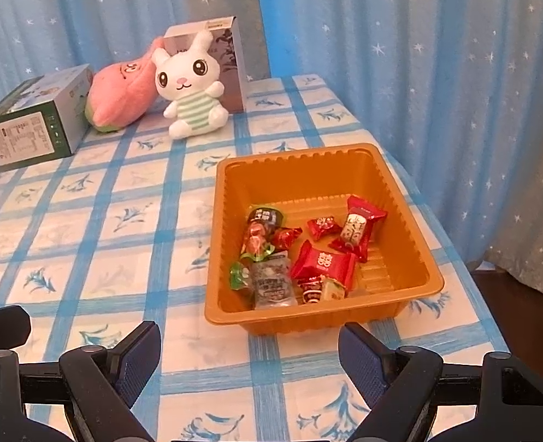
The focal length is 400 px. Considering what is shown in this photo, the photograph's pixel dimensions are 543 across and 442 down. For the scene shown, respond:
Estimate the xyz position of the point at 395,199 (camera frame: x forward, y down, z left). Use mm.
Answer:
(452, -24, -141)

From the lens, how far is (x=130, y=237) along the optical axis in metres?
0.550

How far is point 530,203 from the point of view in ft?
3.760

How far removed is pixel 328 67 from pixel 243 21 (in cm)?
23.8

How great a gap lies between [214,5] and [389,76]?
452 mm

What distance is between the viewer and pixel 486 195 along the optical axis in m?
1.142

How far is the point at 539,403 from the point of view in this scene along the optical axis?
0.065 m

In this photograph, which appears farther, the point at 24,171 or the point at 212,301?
the point at 24,171

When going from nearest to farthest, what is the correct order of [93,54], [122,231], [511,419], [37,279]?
[511,419] → [37,279] → [122,231] → [93,54]

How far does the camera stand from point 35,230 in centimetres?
58.3

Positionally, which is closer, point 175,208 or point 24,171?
point 175,208

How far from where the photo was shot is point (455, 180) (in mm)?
1130

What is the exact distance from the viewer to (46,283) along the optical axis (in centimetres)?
49.1

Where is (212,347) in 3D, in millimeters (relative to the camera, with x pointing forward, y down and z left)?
(399, 128, 59)

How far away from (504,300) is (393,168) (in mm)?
1009

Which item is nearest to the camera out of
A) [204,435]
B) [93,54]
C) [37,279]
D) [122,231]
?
[204,435]

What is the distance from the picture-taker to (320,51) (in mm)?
952

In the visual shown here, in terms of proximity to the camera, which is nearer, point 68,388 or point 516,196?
point 68,388

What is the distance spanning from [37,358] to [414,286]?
1.377ft

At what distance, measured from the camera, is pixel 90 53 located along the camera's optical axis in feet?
3.335

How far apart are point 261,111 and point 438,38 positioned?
45.8 cm

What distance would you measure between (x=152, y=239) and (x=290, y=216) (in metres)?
0.190

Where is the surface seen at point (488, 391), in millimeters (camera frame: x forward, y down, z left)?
(69, 34, -44)
